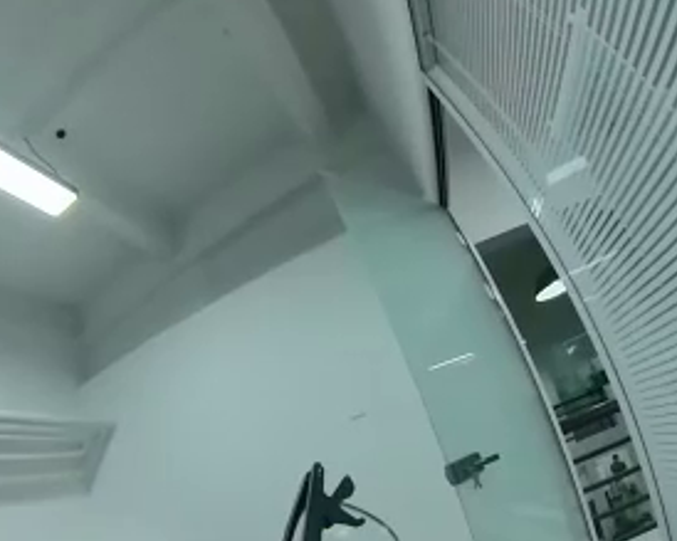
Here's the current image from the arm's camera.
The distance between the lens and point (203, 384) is 2.316 meters.
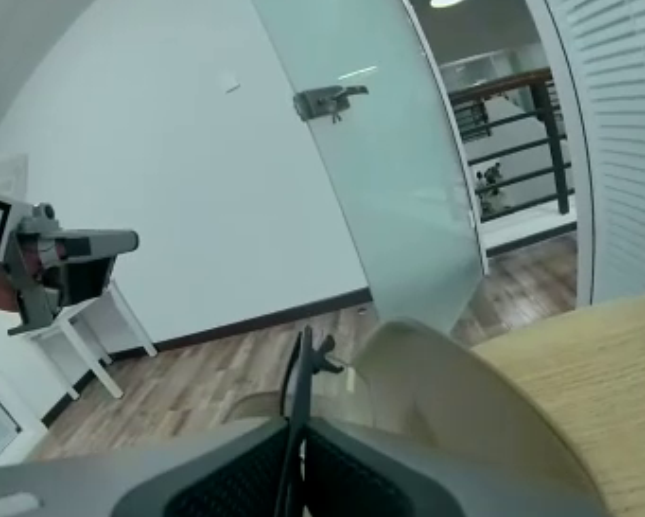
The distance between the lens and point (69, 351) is 1.869 meters.
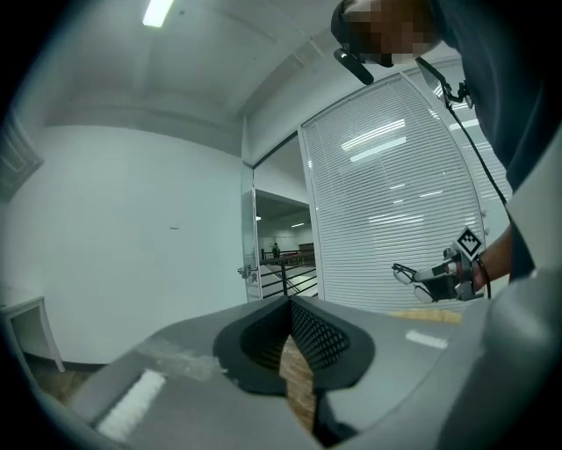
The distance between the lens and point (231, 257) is 1.481 meters.
